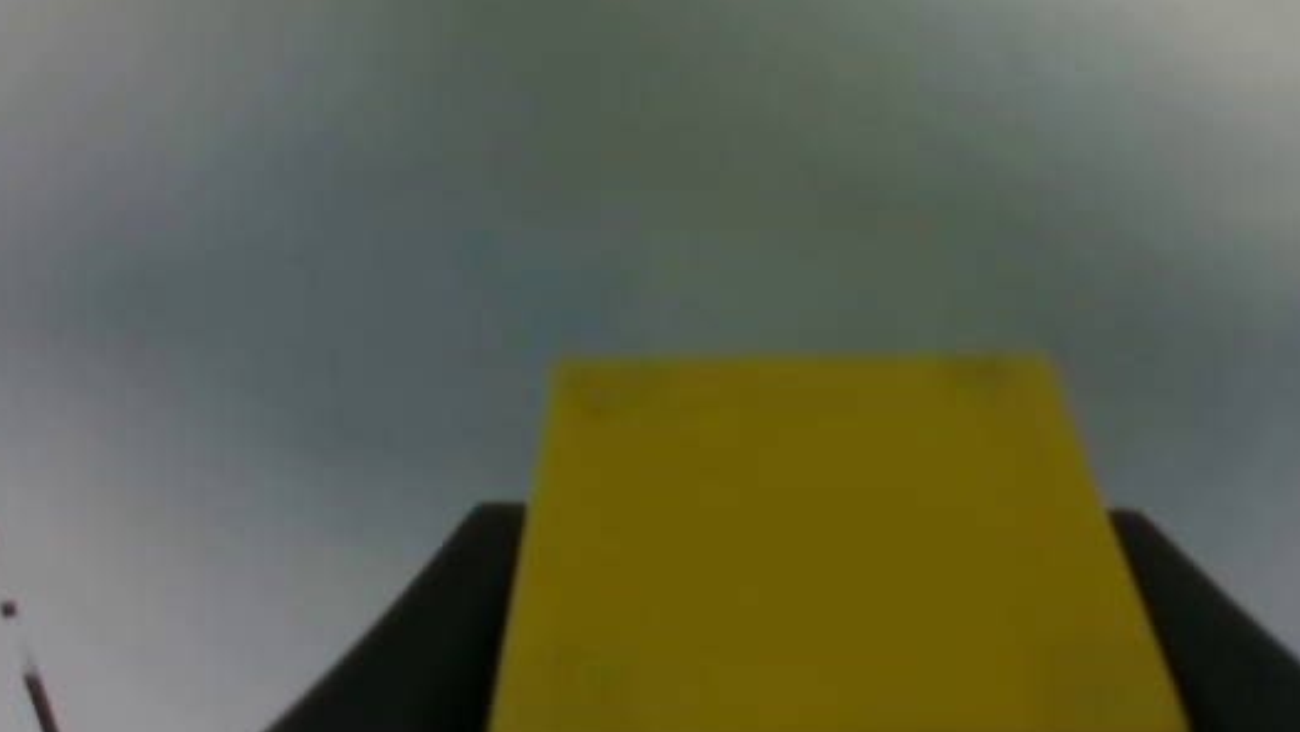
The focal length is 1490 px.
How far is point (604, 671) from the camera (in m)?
0.09
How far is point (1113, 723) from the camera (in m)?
0.09
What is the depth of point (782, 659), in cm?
9.4
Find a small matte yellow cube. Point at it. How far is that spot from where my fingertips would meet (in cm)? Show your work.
Where the fingertips would meet: at (813, 565), depth ≈ 12.4 cm
Small matte yellow cube: at (799, 567), depth ≈ 10.0 cm
Forward = object depth − fingertip depth = 10.0 − 12.4 = -2.4 cm
Right of the fingertips ≈ -0.2 cm
Down from the fingertips ≈ -0.6 cm
Total distance = √(forward² + right² + down²) = √((-2.4)² + (-0.2)² + (-0.6)²) = 2.5 cm
